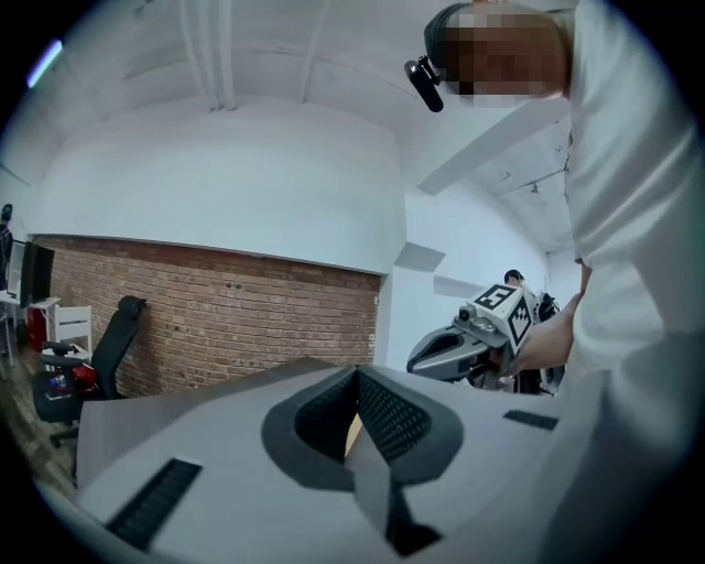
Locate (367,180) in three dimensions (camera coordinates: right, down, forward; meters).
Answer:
(0.125, -0.870, 1.279)

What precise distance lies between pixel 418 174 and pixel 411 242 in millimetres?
642

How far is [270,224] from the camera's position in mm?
1000

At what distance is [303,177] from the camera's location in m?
1.099

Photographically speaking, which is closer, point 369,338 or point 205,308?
point 205,308

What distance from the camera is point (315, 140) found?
1.161m

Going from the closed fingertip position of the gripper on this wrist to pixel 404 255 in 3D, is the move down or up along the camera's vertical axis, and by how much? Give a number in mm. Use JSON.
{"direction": "up", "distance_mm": 254}

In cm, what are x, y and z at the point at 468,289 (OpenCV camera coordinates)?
(127.5, 7.1, 162.0)

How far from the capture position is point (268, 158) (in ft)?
3.348

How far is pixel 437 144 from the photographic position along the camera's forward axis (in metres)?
0.955

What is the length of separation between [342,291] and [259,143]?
1383 mm

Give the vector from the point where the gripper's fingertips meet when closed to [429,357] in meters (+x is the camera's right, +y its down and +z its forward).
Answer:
(0.091, 0.044, 0.085)

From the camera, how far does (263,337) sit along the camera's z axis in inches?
41.35

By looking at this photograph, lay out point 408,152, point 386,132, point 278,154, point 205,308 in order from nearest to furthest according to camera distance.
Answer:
point 205,308 → point 278,154 → point 408,152 → point 386,132

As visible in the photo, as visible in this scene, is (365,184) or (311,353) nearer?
(311,353)

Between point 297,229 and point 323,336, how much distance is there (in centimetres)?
78.2

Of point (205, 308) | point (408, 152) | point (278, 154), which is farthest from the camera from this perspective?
point (408, 152)

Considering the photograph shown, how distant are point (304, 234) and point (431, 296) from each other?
109.7 centimetres

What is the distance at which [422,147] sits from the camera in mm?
1119

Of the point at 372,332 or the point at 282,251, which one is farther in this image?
the point at 372,332

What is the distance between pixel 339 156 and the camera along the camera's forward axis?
121.9 centimetres

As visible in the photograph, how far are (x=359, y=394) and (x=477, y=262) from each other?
214.4 cm

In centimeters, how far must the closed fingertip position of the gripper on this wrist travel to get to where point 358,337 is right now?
123.7

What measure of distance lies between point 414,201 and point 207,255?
5.179 ft

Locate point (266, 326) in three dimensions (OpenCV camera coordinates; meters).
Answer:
(-0.600, 0.305, 1.063)

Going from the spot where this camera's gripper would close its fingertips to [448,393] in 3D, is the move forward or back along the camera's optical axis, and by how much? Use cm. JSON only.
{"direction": "back", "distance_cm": 4.7}

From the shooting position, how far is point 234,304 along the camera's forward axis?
3.285 feet
